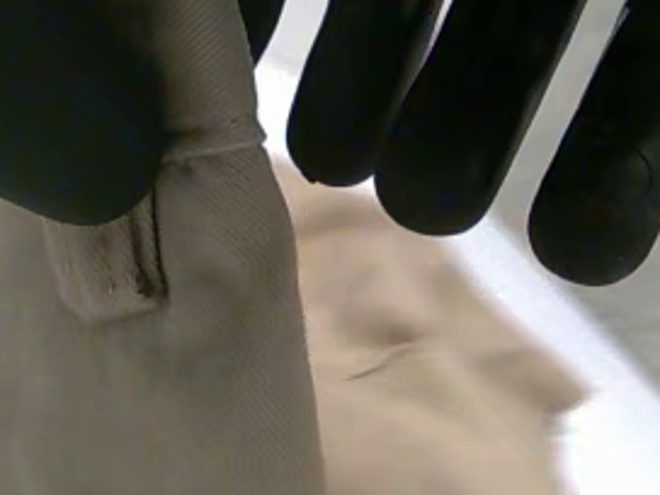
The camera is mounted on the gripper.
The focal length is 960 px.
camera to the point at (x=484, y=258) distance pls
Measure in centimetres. 75.3 centimeters
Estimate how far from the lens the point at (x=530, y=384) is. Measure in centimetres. 48.4 centimeters
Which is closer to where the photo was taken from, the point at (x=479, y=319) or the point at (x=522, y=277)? the point at (x=479, y=319)
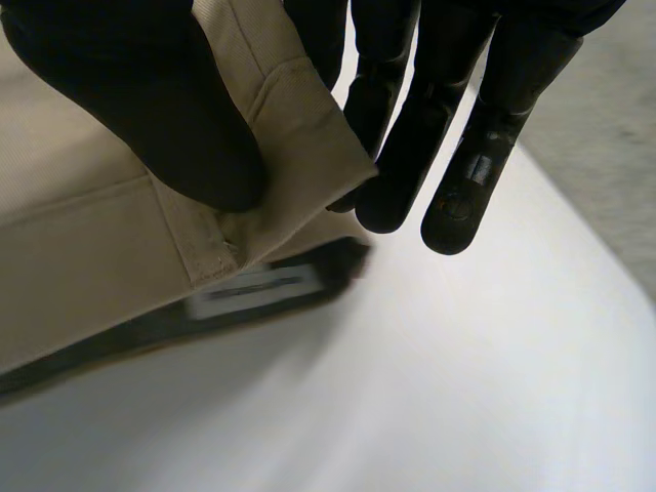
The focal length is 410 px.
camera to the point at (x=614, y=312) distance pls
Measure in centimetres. 50.0 centimeters
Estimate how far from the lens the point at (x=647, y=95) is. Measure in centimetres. 50.0 centimeters
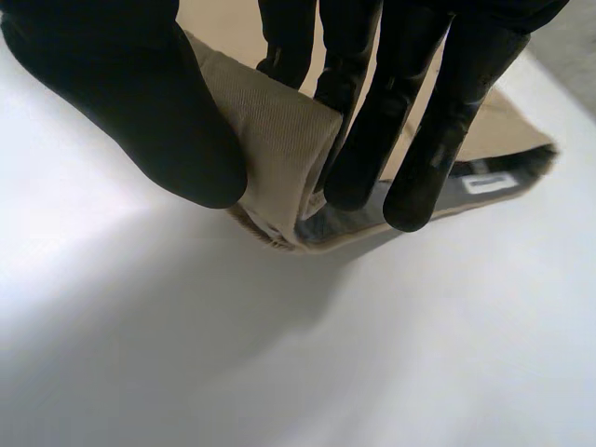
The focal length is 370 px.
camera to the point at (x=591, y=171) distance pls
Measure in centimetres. 47.2 centimeters
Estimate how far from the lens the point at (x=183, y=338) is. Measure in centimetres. 23.3 centimeters
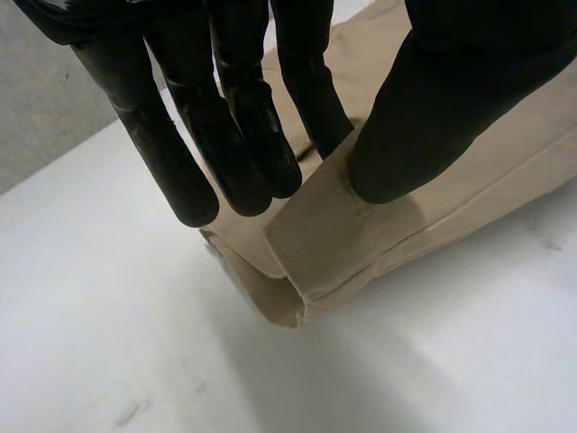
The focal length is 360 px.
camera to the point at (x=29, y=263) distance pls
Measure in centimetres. 42.6 centimeters
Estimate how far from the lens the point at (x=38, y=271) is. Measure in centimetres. 40.8 centimeters
